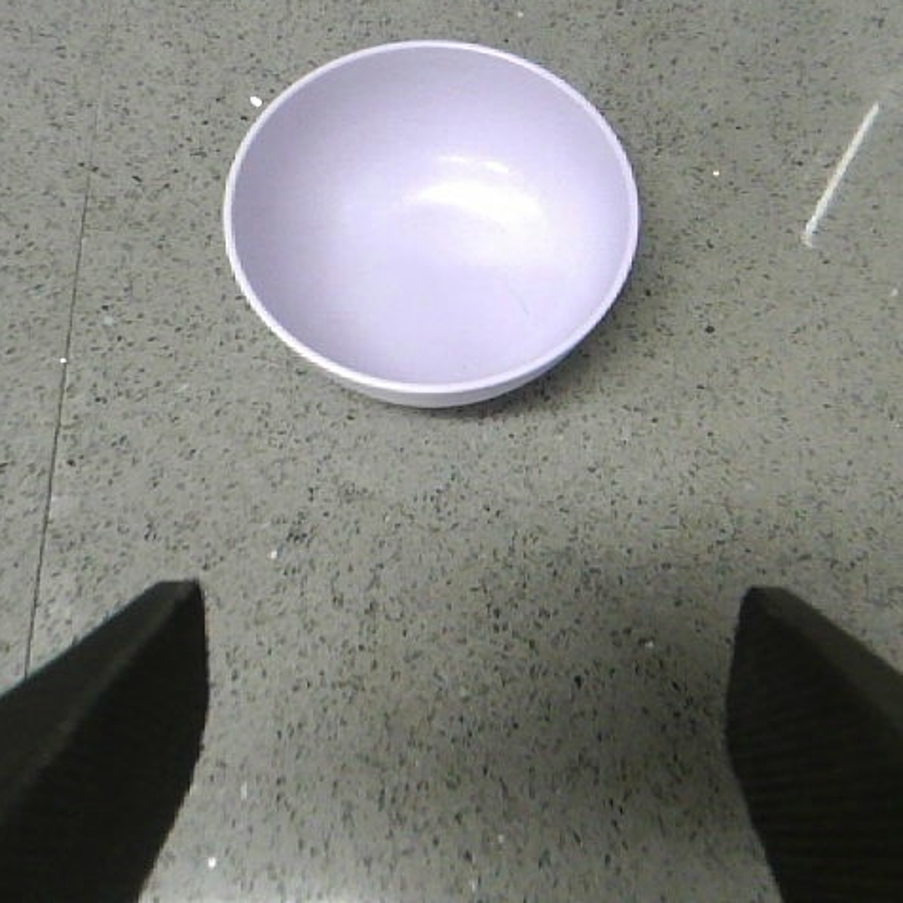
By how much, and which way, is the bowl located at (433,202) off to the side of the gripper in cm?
left by 1.4

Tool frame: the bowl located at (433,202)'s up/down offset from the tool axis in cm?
up by 1.9

